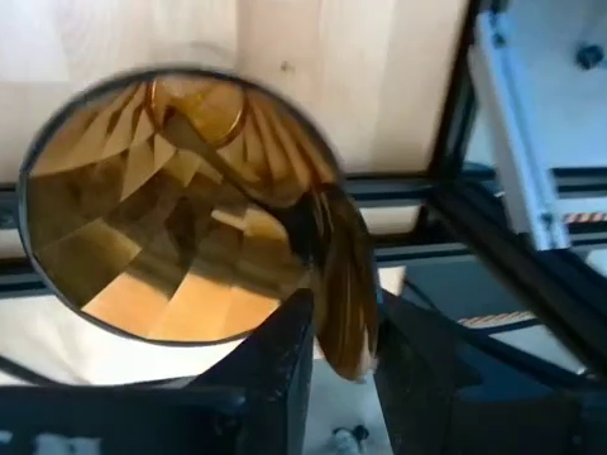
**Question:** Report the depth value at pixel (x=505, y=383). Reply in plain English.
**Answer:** Measured from the camera, pixel (x=505, y=383) is 5.9 cm away.

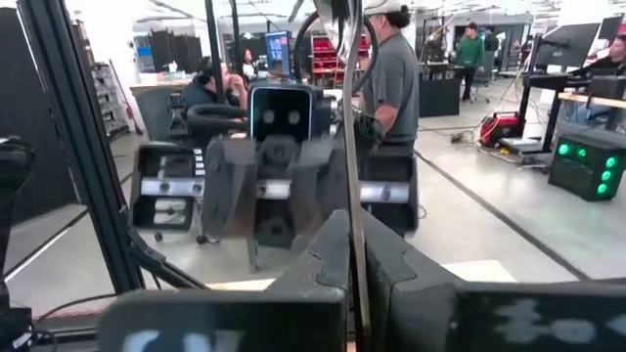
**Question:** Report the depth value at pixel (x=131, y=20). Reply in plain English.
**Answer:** Measured from the camera, pixel (x=131, y=20) is 414.3 cm away.

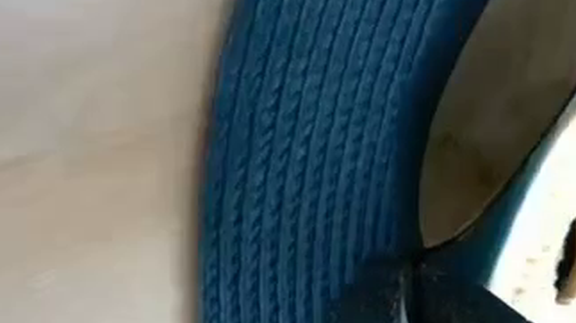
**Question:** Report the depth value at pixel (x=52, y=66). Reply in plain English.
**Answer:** Measured from the camera, pixel (x=52, y=66) is 9.8 cm away.

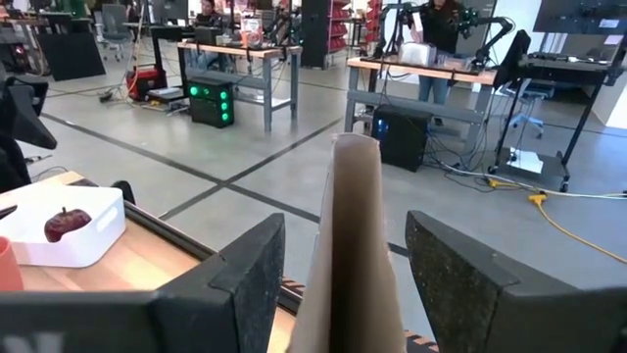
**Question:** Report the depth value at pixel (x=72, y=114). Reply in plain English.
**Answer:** Measured from the camera, pixel (x=72, y=114) is 391.5 cm away.

